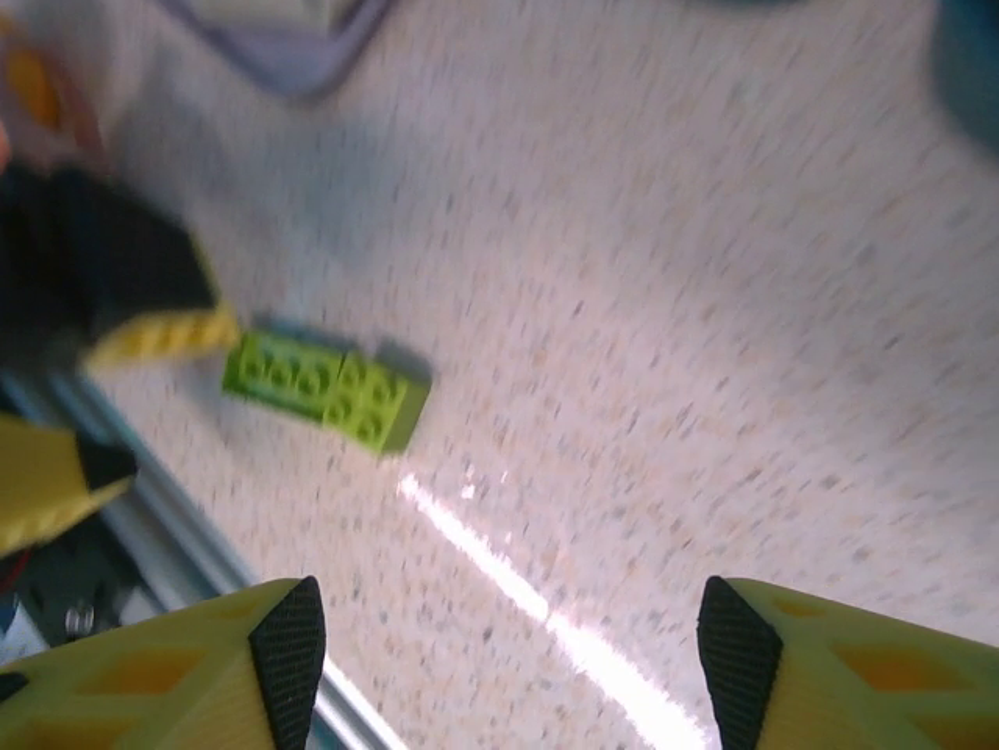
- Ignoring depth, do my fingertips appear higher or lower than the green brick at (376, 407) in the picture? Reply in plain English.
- In the picture, the fingertips appear lower than the green brick at (376, 407).
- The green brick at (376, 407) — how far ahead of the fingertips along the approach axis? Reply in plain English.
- Ignoring sideways offset, the green brick at (376, 407) is ahead of the fingertips along the approach axis by 5.7 in.
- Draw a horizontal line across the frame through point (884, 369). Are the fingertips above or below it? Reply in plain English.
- The fingertips appear below point (884, 369) in the frame.
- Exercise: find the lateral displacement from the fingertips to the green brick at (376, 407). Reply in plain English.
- The lateral move that lines the hand up with the green brick at (376, 407) is 2.0 in left.
